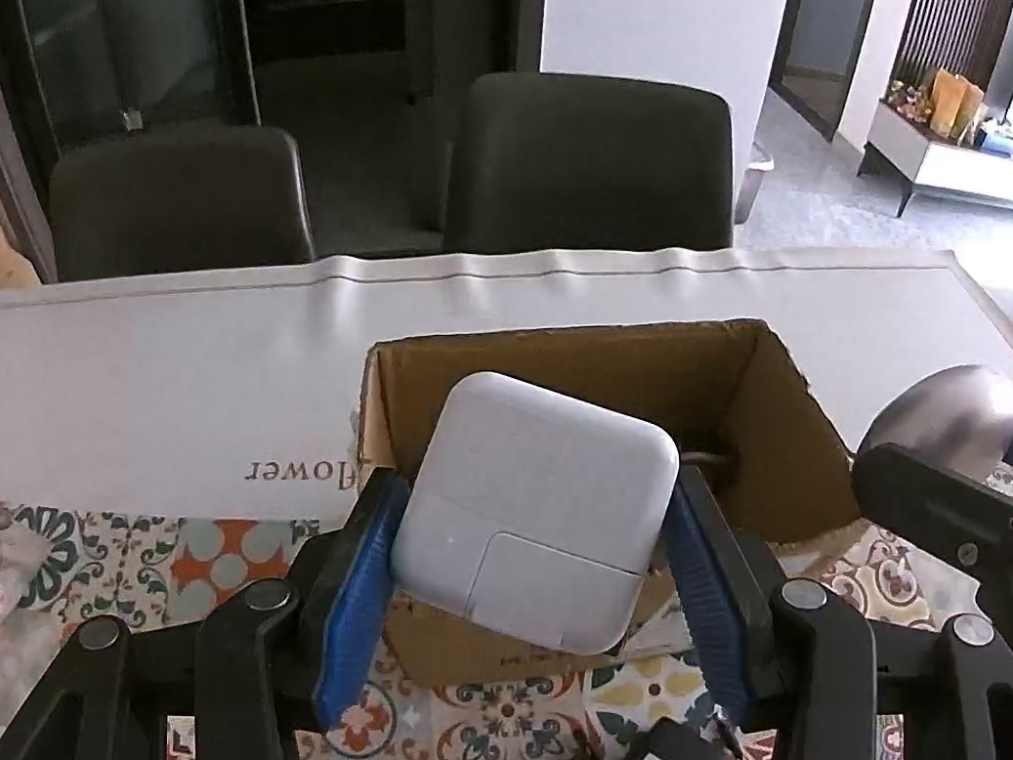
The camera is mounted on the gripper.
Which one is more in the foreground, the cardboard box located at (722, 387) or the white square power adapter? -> The white square power adapter is closest.
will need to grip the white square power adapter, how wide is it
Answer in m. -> Looks like 0.043 meters.
